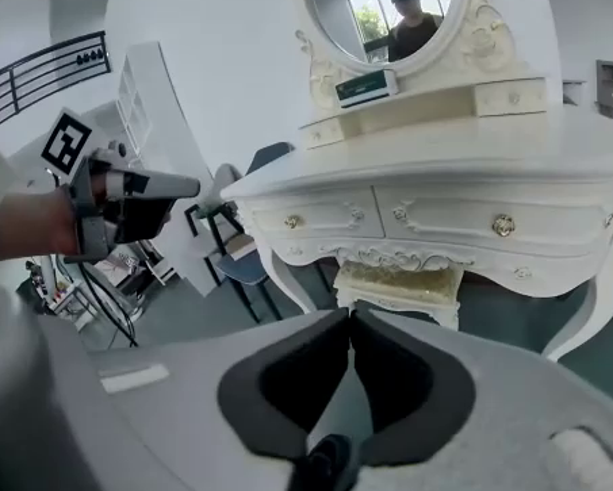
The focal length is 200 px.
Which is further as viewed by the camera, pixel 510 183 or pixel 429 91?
pixel 429 91

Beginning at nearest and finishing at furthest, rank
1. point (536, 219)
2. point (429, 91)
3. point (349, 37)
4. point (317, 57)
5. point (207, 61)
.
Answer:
point (536, 219) < point (429, 91) < point (349, 37) < point (317, 57) < point (207, 61)

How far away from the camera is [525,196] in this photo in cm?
15.5

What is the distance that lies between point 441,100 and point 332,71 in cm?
37.6

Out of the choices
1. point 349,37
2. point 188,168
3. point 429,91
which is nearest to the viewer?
point 429,91

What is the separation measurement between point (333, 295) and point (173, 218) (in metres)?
1.198

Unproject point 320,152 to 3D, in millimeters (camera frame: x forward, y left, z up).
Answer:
(539, -32, 263)

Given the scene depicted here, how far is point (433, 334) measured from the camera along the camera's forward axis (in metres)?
0.072

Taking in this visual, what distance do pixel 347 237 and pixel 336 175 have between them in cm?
13.8

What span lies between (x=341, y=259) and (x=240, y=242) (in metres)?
0.639

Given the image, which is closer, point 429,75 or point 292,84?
point 429,75

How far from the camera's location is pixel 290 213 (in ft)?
1.507

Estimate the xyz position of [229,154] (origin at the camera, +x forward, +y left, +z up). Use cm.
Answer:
(121.1, 50.6, 55.4)

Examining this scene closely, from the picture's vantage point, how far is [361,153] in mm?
363

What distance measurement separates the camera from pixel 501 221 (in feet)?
0.637

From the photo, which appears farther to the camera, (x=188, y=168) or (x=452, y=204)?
(x=188, y=168)

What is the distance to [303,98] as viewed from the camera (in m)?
0.674

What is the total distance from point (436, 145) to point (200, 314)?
1726 millimetres

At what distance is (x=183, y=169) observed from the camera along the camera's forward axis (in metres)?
1.376

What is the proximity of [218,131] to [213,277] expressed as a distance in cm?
106.0

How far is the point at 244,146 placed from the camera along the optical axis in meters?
1.078

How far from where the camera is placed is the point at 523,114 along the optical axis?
0.226 m

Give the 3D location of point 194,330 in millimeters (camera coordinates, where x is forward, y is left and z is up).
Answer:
(1396, 804, -611)
